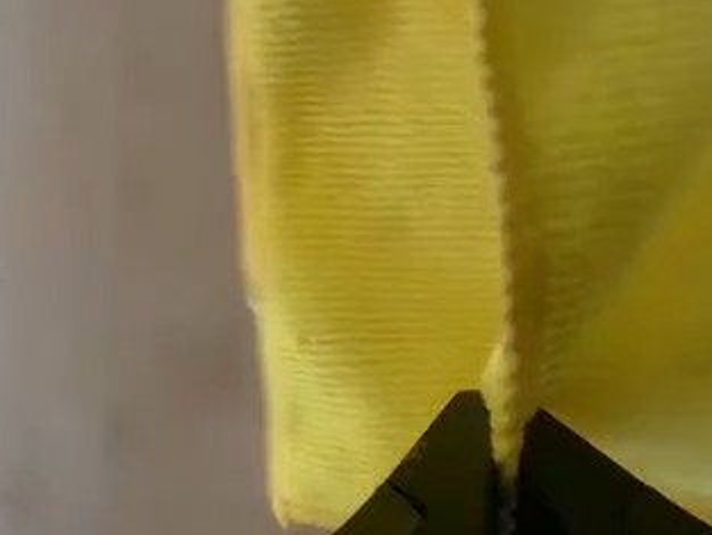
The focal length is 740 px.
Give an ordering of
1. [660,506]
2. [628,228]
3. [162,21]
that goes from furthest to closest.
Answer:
[162,21], [628,228], [660,506]

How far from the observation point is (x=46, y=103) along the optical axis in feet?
0.507

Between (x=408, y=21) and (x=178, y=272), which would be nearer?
(x=408, y=21)

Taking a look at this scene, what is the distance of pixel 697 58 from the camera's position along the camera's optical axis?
0.114 meters

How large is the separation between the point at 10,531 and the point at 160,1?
0.127 metres

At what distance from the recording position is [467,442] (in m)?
0.084

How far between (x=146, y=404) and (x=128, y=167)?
0.051 metres

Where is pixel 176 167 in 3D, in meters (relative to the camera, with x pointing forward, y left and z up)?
(0.150, 0.035, 0.020)

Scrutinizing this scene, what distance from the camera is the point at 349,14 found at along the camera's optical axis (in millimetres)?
132

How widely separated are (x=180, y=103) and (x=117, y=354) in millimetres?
55

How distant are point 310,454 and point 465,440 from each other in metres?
0.068

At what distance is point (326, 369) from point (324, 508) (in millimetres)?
30

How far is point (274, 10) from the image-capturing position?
0.134m

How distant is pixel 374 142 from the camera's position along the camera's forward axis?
13.4 centimetres

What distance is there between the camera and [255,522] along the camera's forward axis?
16.3cm

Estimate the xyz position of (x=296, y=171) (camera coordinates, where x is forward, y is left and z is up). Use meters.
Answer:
(0.139, 0.010, 0.017)

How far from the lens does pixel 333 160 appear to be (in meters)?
0.136

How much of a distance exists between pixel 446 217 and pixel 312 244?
26 millimetres

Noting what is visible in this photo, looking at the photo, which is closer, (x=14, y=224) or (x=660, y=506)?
(x=660, y=506)

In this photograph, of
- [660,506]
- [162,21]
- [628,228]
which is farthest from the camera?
[162,21]

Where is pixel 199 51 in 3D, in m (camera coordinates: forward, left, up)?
(0.144, 0.029, 0.041)

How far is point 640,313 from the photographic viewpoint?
123 millimetres

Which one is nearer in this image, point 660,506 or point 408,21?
point 660,506
